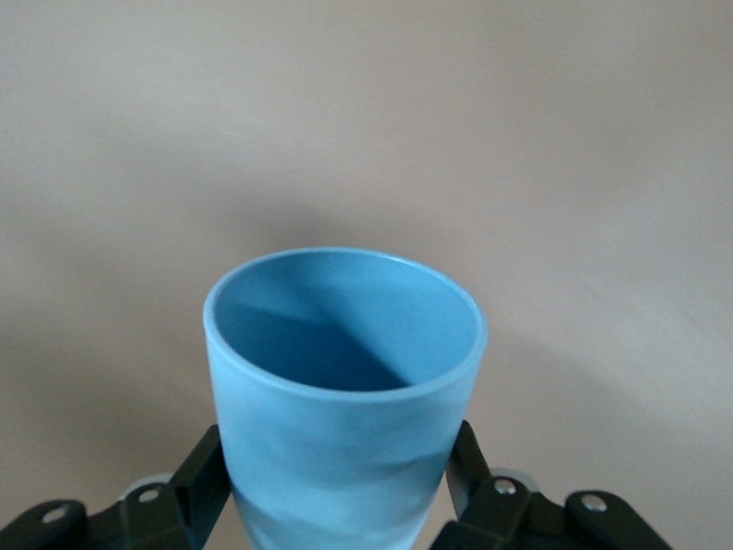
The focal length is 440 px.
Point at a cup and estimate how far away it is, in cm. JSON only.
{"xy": [345, 350], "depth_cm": 17.3}
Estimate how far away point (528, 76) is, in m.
0.269
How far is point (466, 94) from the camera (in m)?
0.278
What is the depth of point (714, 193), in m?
0.249
